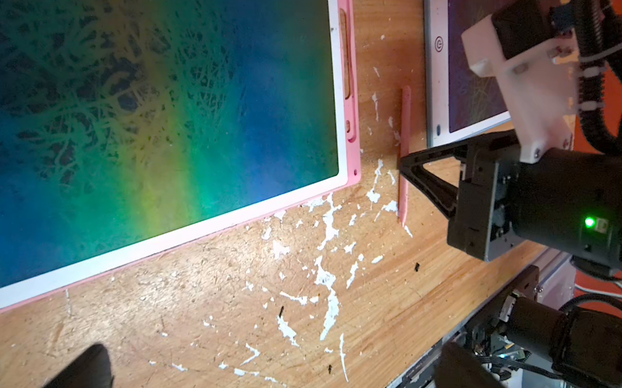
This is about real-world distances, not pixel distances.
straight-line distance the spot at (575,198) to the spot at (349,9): 181 mm
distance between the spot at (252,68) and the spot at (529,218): 198 mm
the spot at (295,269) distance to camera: 251 mm
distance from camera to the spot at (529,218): 228 mm
